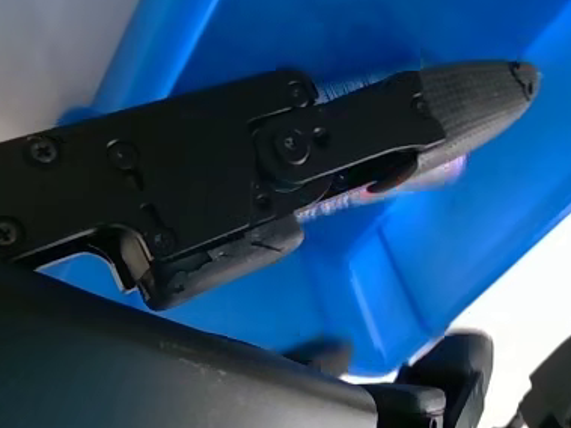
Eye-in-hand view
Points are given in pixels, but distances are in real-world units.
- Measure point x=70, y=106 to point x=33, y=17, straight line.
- 3.4 centimeters
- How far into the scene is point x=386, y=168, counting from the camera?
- 9.7 centimeters
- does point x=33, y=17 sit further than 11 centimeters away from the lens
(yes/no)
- yes
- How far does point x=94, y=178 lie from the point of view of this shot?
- 8.0 centimeters
